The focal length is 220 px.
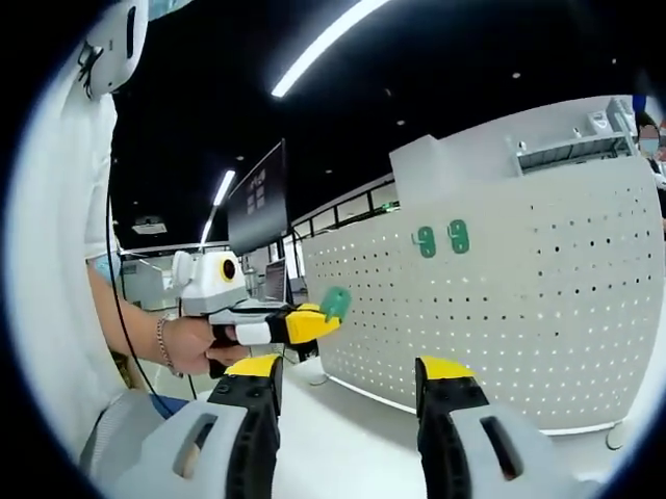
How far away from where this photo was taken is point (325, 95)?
1912 mm

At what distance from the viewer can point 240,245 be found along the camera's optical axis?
96.6 centimetres

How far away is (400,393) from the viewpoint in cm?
35.4

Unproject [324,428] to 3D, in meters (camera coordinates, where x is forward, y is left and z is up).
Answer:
(0.318, 0.040, -0.326)

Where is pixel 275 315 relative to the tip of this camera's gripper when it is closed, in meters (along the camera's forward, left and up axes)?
(0.070, 0.078, -0.002)

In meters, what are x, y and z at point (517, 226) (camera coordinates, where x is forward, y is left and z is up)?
(0.200, -0.204, 0.035)

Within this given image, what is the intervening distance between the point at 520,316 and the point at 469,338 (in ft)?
0.264

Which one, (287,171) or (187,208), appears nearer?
(287,171)

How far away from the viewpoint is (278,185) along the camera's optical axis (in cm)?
71.3

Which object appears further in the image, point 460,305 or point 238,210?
point 238,210

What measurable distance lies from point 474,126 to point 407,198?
1435 millimetres

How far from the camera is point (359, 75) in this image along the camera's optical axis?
1665 mm

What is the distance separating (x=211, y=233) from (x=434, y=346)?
5883 mm

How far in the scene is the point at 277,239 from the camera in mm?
733

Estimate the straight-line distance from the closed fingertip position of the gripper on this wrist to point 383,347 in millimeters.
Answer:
284

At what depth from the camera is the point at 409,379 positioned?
337 millimetres

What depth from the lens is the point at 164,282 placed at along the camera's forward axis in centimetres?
429.5

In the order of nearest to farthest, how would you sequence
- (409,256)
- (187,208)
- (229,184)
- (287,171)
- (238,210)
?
(409,256) < (287,171) < (238,210) < (229,184) < (187,208)

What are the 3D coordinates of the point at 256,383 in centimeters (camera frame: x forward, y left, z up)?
(7.6, 3.7, -5.4)

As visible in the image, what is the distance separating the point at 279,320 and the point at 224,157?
3210 mm

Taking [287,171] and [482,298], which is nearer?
[482,298]

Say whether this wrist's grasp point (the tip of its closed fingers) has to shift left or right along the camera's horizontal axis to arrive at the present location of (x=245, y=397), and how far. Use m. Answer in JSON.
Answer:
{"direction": "left", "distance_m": 0.049}

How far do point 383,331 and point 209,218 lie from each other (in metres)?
5.089

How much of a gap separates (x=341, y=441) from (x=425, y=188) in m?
2.827

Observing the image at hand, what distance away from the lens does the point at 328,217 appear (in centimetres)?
495.9

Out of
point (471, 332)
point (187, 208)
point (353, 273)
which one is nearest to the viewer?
point (471, 332)

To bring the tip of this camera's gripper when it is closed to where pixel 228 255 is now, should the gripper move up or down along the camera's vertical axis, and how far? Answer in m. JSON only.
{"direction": "up", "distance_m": 0.056}
